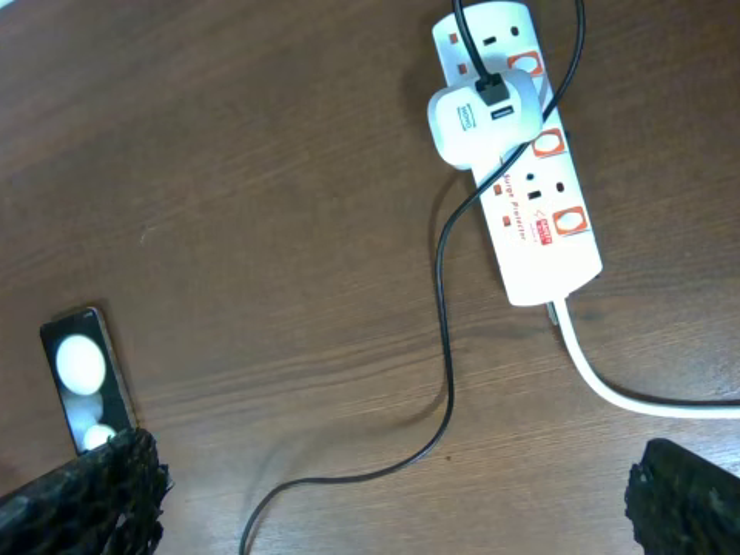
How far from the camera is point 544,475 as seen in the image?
0.360 meters

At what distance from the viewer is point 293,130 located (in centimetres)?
40.8

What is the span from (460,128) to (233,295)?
0.776 feet

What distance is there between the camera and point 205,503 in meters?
0.451

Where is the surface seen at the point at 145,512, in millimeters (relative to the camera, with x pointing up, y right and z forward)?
(-42, -40, 93)

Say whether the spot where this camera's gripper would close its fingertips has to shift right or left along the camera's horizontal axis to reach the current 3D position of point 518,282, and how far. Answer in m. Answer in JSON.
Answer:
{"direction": "right", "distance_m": 0.096}

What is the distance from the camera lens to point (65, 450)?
497mm

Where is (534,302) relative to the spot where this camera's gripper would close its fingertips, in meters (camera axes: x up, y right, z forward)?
(0.017, 0.106, 0.240)

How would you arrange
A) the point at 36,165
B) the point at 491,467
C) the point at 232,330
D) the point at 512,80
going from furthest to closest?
1. the point at 36,165
2. the point at 232,330
3. the point at 491,467
4. the point at 512,80

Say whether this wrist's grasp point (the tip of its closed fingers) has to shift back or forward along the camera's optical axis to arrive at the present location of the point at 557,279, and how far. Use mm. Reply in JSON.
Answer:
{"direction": "forward", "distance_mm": 232}

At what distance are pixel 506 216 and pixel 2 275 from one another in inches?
19.16

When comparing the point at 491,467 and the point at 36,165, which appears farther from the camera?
the point at 36,165

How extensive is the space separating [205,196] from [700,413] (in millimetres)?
414

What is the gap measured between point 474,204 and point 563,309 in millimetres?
99

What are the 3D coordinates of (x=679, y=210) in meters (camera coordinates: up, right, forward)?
(0.046, 0.210, 0.324)

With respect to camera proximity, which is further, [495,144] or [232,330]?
[232,330]

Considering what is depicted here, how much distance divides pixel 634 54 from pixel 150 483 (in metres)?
0.375

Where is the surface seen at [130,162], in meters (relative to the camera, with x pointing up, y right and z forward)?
(0.103, -0.213, 0.459)

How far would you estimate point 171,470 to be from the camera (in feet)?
1.510

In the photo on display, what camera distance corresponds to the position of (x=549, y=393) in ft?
1.169

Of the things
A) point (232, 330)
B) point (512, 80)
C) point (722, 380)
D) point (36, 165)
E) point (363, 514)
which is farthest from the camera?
point (36, 165)

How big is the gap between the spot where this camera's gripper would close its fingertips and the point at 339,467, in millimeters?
339

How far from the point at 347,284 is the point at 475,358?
0.115 m

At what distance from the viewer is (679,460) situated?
0.079 meters

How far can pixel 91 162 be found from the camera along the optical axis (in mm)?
471

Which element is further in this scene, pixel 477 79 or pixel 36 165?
pixel 36 165

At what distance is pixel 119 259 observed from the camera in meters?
0.467
